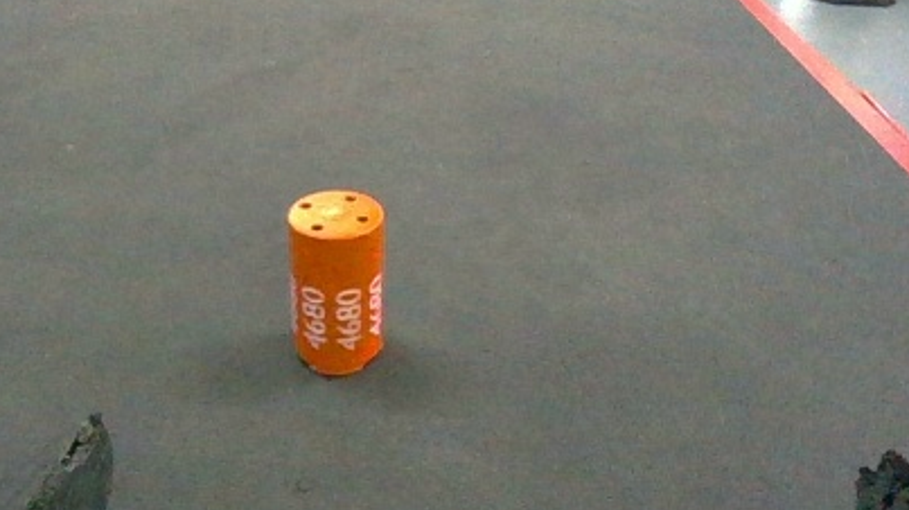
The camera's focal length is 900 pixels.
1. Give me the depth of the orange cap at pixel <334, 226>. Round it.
0.41m, roughly.
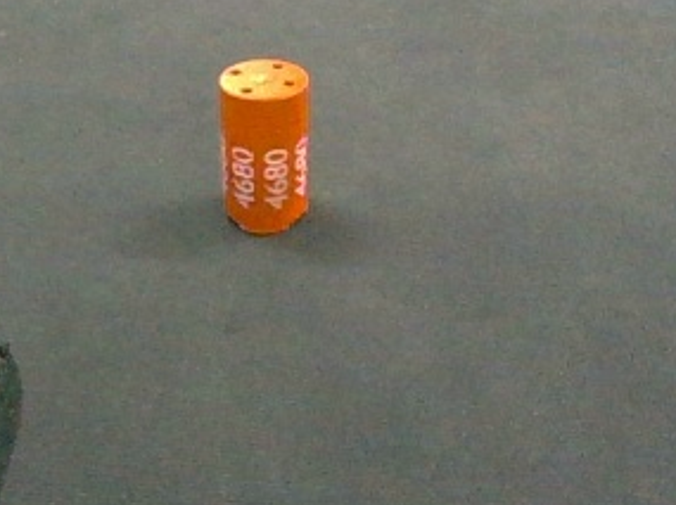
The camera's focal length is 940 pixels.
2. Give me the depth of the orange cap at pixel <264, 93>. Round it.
0.46m, roughly.
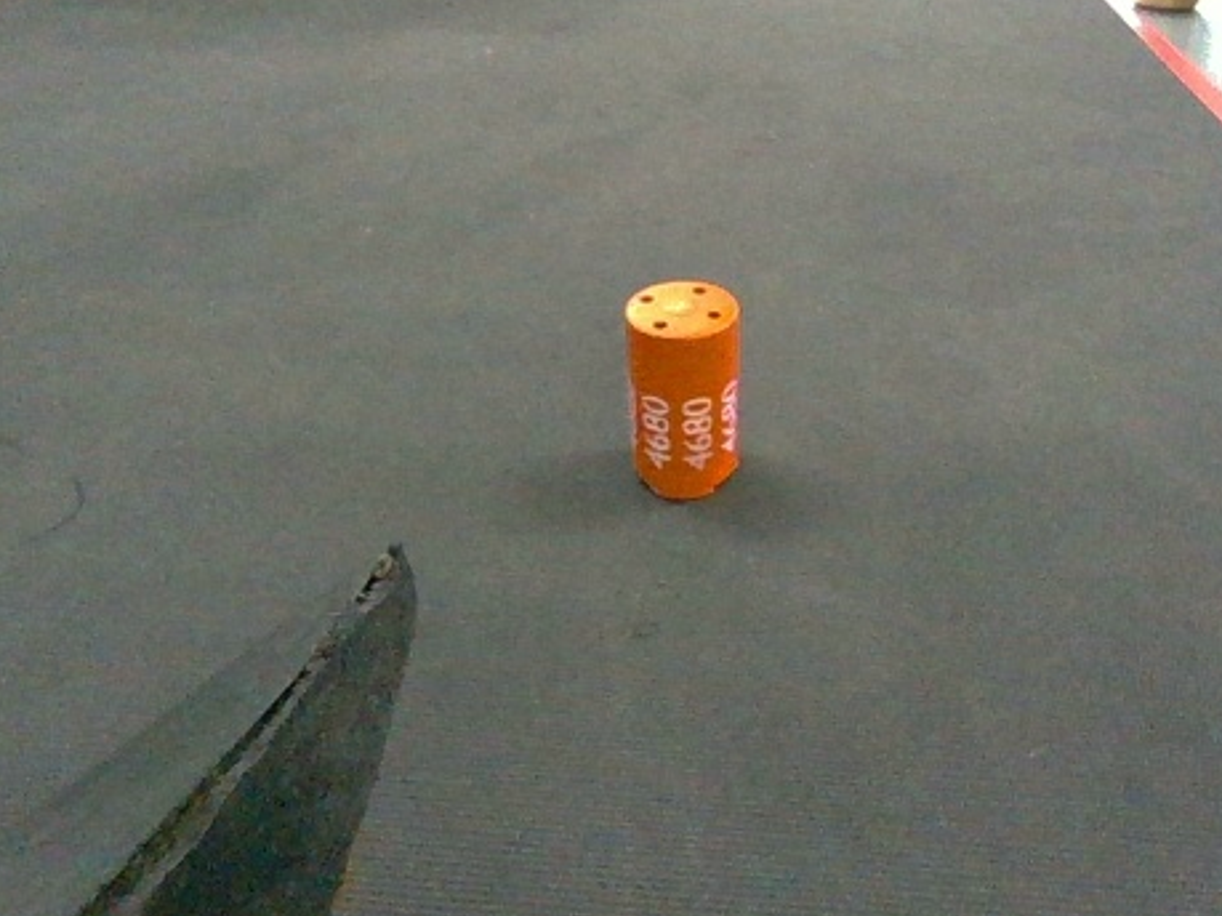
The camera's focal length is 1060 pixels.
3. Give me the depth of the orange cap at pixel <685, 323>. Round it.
0.41m, roughly.
